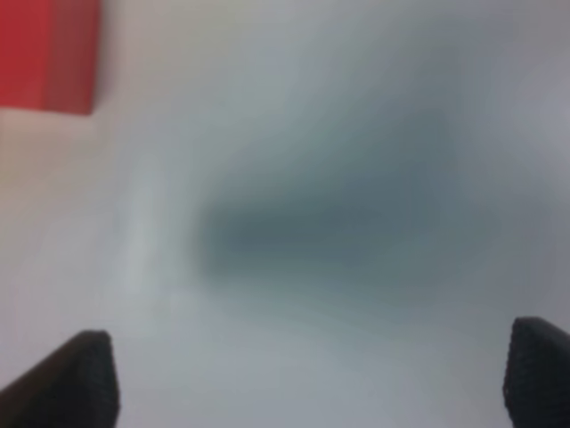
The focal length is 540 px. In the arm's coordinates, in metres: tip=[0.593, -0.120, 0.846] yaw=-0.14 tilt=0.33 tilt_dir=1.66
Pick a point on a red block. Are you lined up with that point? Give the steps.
Red block: at (64, 42)
Spot straight below the gripper: (303, 279)
Error right in the image ≈ -0.077 m
Error up in the image ≈ 0.080 m
Image right, in the arm's axes = (cos(yaw), sin(yaw)) = (cos(-0.14), sin(-0.14)) = (0.990, -0.140)
Image up, in the arm's axes = (-sin(yaw), cos(yaw)) = (0.140, 0.990)
Move = error right * image right + error up * image up = -0.077 * (0.990, -0.140) + 0.080 * (0.140, 0.990) = (-0.065, 0.090) m
Goal = tip + move = (0.593, -0.120) + (-0.065, 0.090) = (0.528, -0.030) m
Length of the move = sqrt((-0.065)^2 + 0.090^2) = 0.111 m
Lined up (within 0.02 m)? 0.111 >= 0.02, so no
